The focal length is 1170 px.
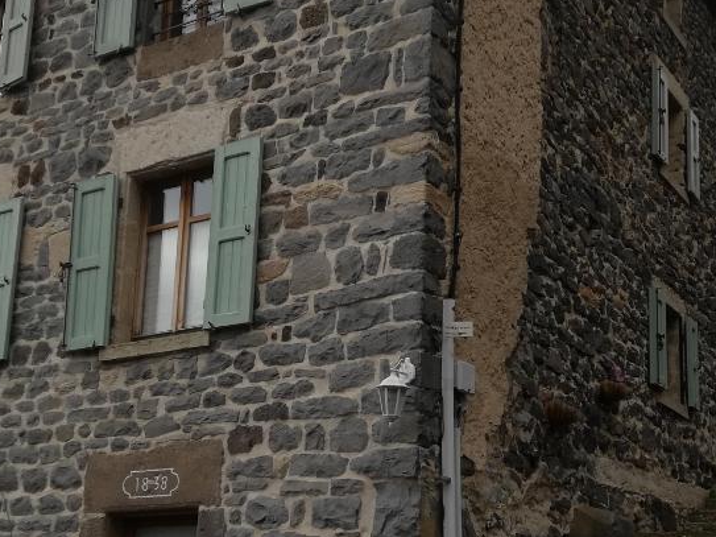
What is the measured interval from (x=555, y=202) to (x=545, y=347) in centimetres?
121

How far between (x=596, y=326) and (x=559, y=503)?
5.46 feet

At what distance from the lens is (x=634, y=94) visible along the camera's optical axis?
1135cm

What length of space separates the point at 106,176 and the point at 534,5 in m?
3.57

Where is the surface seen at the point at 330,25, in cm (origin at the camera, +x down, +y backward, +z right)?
(-164, -816, -18)

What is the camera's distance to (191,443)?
780 centimetres

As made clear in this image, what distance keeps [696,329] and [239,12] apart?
6.27m

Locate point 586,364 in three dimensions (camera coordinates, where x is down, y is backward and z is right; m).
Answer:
(0.80, -9.65, 1.89)

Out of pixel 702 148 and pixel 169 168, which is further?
pixel 702 148

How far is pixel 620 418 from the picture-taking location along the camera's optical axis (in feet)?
33.7

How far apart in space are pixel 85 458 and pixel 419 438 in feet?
8.89

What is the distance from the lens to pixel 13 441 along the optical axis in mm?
8782

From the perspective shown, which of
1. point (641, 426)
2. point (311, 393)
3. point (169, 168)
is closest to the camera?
point (311, 393)

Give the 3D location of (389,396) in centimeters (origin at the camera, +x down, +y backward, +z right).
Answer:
(77, -703, 19)

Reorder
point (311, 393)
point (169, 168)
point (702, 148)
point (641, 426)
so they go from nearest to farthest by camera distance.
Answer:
point (311, 393) < point (169, 168) < point (641, 426) < point (702, 148)

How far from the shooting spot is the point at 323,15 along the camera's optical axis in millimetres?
8207

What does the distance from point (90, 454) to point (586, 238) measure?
444 centimetres

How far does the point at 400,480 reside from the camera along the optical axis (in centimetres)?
686

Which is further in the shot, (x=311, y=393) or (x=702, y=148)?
(x=702, y=148)

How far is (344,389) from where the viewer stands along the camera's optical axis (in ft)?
23.8

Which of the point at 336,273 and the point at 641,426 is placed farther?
the point at 641,426

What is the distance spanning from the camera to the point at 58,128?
9.46m

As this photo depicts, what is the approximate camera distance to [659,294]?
1134 cm
